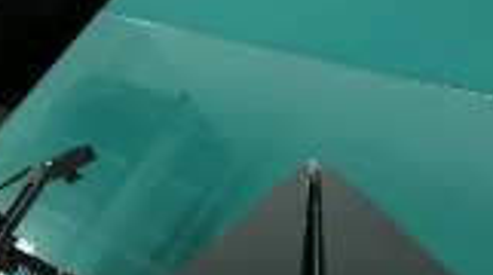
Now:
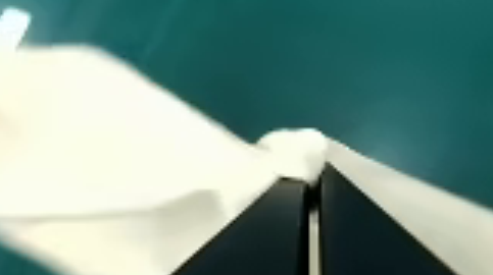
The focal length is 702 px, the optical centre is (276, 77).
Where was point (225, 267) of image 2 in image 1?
on the gripper
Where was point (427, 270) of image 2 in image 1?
on the gripper
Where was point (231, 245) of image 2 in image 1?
on the gripper
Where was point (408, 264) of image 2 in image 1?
on the gripper
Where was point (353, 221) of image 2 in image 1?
on the gripper
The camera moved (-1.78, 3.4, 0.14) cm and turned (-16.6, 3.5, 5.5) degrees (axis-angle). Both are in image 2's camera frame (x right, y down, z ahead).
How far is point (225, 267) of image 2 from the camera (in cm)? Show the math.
Match in image 1: it moves with the camera, so can't triangulate
Depth ≈ 11.2 cm
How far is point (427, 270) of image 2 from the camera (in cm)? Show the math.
Match in image 1: it moves with the camera, so can't triangulate
Depth ≈ 11.3 cm
